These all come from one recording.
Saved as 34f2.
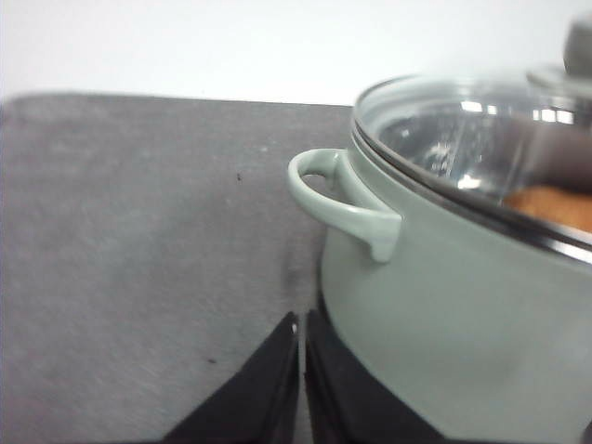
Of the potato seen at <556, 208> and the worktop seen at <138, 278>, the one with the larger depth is the worktop.
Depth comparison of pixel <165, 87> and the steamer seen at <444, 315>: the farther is pixel <165, 87>.
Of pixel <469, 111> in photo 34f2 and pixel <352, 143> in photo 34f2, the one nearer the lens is pixel <352, 143> in photo 34f2.
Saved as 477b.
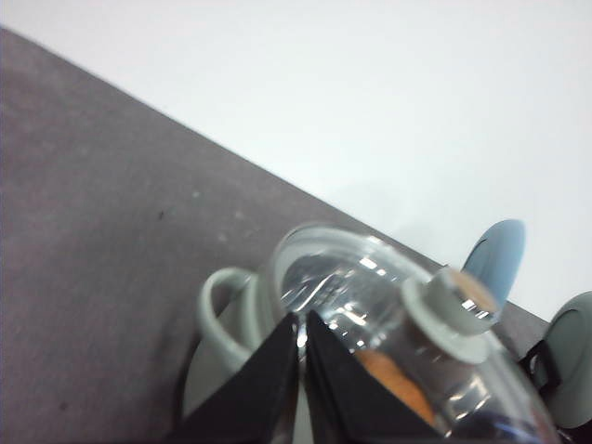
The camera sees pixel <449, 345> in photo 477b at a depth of 26.1 cm.
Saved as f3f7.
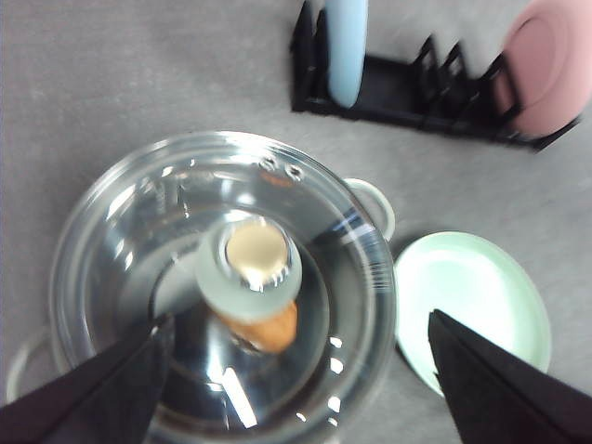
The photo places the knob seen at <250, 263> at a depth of 25.6 cm.
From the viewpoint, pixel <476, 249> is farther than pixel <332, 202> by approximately 17.7 cm.
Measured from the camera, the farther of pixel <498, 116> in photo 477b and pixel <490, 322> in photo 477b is pixel <498, 116> in photo 477b.
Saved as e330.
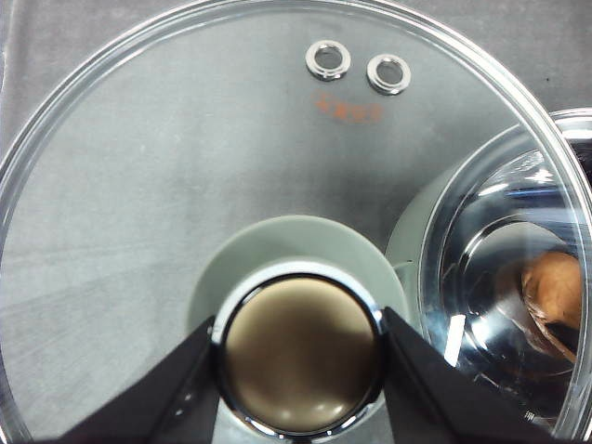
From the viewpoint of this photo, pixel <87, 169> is 43.4 cm away.
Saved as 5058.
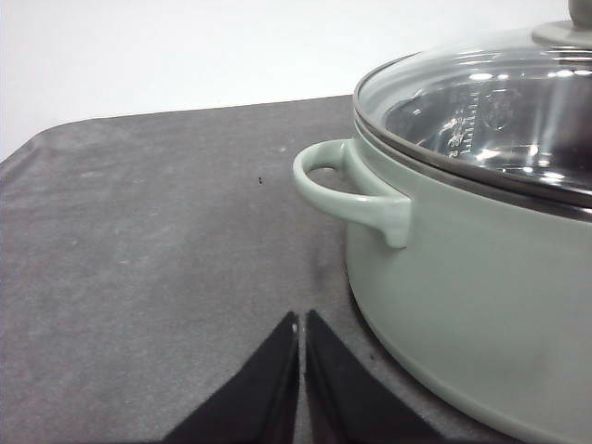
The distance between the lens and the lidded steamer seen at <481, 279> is 16.0 cm.
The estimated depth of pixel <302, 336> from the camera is 14.4 cm.
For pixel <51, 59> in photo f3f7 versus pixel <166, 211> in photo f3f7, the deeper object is pixel <51, 59> in photo f3f7.
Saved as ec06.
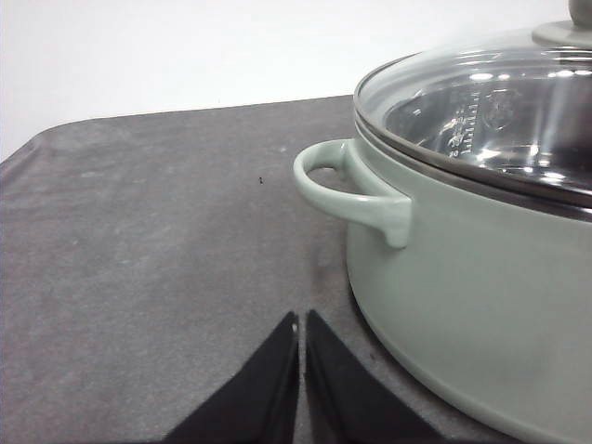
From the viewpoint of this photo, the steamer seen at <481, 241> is 15.3 cm away.
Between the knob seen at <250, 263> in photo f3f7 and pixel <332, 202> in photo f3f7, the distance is 13.2 cm.
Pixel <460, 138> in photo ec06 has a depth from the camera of 31.9 cm.
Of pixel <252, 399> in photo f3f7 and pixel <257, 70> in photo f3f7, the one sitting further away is pixel <257, 70> in photo f3f7.
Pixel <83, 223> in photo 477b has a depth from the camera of 42.1 cm.
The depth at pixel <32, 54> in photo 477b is 63.2 cm.
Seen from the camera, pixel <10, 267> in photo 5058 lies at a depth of 37.3 cm.
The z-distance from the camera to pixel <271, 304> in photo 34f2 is 30.7 cm.
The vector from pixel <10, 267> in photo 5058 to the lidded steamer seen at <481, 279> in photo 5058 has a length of 38.3 cm.
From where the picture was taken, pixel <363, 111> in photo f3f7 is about 57.8 cm away.
